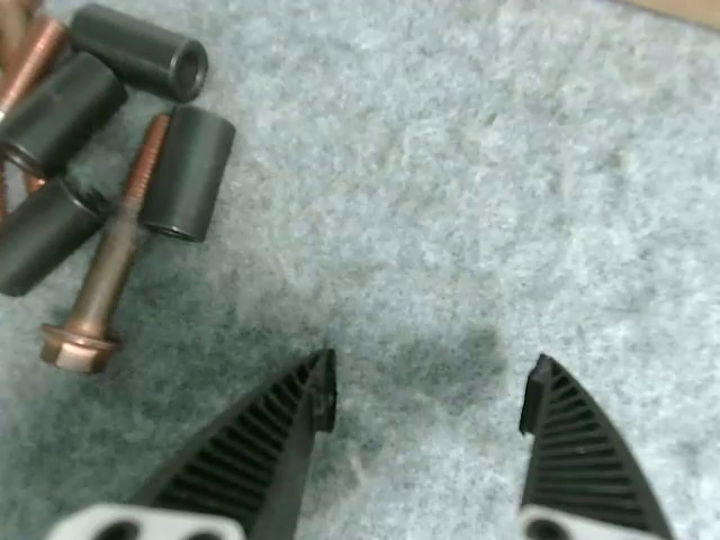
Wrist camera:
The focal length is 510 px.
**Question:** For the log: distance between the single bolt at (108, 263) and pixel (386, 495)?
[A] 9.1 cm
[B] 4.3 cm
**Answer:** A

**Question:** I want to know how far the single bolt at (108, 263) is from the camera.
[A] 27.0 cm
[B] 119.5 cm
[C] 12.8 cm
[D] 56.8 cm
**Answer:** C

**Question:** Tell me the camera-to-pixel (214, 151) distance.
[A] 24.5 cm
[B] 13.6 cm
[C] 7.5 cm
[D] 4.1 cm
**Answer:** B

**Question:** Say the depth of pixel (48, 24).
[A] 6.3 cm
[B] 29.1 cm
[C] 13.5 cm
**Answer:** C

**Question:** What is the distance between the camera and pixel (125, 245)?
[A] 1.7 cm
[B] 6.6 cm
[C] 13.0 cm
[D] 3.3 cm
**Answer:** C

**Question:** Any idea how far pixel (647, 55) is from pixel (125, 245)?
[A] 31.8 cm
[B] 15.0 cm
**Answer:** B

